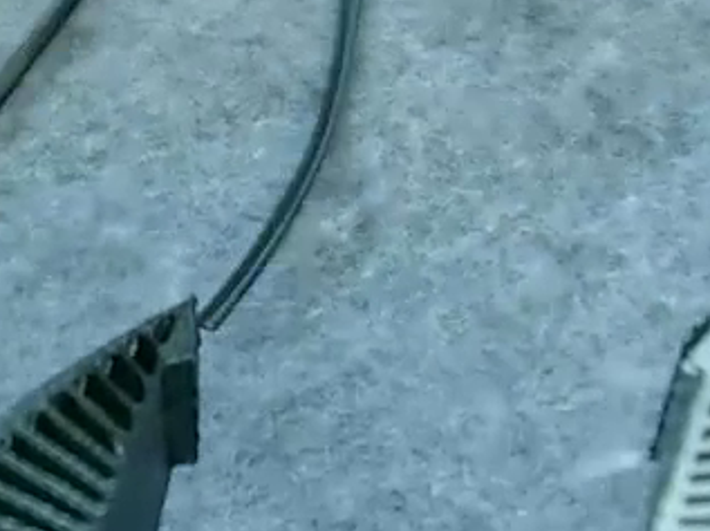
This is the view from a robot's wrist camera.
Query: Distance to the point at (346, 187) exceeds distance to the point at (157, 330) by how much? Answer in a sentence.
Result: The distance from the camera to the point at (346, 187) minus the distance to the point at (157, 330) comes out to 8.0 cm.
Query: From this vantage point, how far off is the point at (251, 469)? Answer in a sentence.
Result: The distance between the lens and the point at (251, 469) is 18.9 cm.
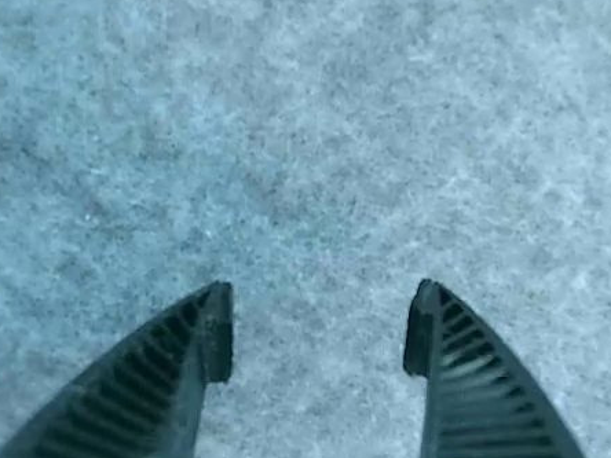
Query: From this vantage point, how far off is the point at (460, 275)? Answer in a sentence.
Result: The distance between the lens and the point at (460, 275) is 14.5 cm.
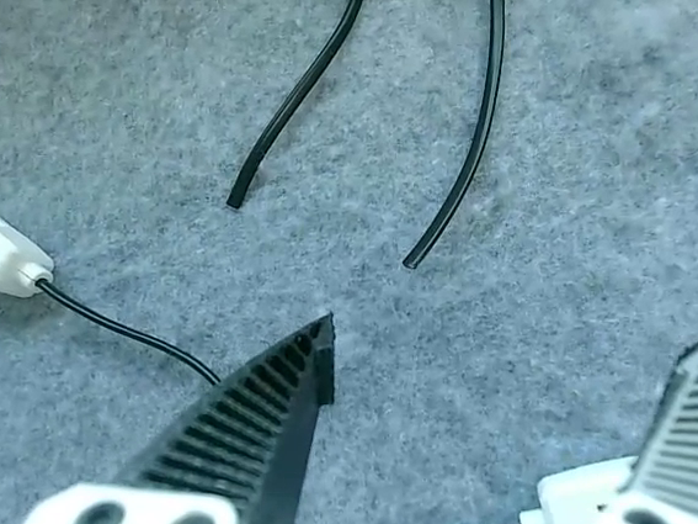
Query: From this vantage point, how far off is the point at (499, 144)? Answer in a sentence.
Result: The distance between the lens and the point at (499, 144) is 19.7 cm.
